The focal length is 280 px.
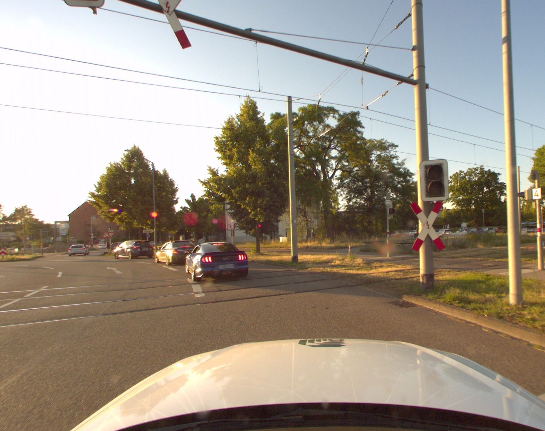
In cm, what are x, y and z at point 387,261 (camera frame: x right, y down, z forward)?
(610, 237, 1390)

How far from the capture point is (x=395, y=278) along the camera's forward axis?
850 centimetres

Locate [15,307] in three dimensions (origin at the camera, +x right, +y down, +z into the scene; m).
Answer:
(-5.86, 2.14, 7.46)

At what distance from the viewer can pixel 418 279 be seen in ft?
26.4

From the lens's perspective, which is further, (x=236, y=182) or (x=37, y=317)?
(x=236, y=182)

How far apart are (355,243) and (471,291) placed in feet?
68.8

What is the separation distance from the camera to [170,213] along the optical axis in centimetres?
3518

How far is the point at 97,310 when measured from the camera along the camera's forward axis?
264 inches

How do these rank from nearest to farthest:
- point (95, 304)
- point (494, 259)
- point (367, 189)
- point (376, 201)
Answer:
point (95, 304)
point (494, 259)
point (376, 201)
point (367, 189)

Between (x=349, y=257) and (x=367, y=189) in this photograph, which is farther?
(x=367, y=189)

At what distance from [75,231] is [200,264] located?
93922mm

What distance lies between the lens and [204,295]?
7.72 m

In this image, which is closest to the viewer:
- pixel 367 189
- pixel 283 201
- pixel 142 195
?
pixel 283 201

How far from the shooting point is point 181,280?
10715mm

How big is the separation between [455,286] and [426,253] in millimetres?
10930

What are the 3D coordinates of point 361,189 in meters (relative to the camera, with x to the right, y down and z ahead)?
(10.84, -3.05, 32.52)

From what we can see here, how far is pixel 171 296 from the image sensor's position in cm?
781

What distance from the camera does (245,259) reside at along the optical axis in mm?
9832

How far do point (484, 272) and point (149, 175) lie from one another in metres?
34.3

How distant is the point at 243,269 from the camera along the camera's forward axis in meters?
9.89

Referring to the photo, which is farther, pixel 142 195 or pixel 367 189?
pixel 367 189

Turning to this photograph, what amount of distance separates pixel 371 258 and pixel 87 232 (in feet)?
297

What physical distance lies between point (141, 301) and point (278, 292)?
3.29 m
